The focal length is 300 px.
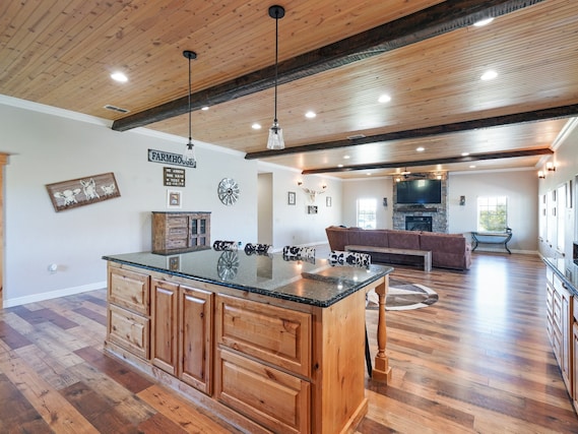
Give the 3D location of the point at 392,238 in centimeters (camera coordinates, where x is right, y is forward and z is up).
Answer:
(243, 707, -50)

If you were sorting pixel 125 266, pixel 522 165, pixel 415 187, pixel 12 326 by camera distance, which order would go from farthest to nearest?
pixel 415 187
pixel 522 165
pixel 12 326
pixel 125 266

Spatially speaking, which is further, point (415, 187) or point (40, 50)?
point (415, 187)

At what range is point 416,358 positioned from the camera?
2693 millimetres

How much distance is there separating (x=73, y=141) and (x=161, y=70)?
7.82 feet

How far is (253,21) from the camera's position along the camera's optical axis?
2.42 metres

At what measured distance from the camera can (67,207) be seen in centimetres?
458

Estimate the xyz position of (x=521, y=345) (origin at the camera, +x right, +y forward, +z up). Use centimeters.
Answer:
(227, 292, -125)

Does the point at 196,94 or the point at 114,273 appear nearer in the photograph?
the point at 114,273

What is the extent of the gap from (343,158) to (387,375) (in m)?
6.54

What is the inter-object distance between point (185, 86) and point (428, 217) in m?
9.76

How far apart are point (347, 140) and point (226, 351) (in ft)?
17.6

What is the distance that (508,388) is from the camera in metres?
2.21

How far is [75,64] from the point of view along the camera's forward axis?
3183mm

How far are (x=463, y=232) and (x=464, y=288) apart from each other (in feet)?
20.4

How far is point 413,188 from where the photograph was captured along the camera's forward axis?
439 inches

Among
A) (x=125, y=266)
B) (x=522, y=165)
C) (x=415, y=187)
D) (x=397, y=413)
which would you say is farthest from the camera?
(x=415, y=187)

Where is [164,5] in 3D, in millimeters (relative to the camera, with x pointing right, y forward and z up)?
(-929, 2263, 1573)

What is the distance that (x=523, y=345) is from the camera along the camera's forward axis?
292cm

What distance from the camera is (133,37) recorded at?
266 cm

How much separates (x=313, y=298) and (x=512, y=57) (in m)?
3.08

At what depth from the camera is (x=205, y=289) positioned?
2.01 m
